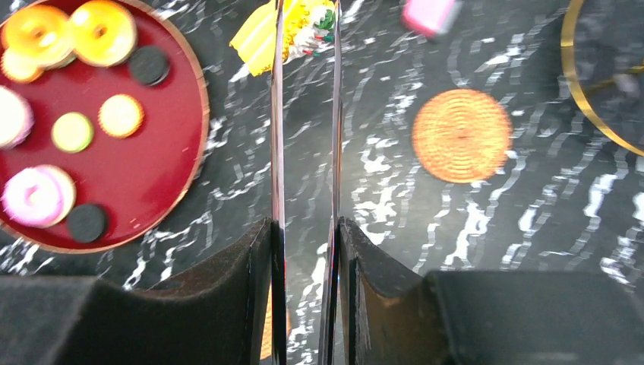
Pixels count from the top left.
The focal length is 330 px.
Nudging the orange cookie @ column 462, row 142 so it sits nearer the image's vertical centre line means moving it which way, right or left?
left
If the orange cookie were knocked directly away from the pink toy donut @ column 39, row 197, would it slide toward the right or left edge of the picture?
right
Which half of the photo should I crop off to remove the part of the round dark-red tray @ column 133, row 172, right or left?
left
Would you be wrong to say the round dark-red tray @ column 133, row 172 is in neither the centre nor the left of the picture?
yes
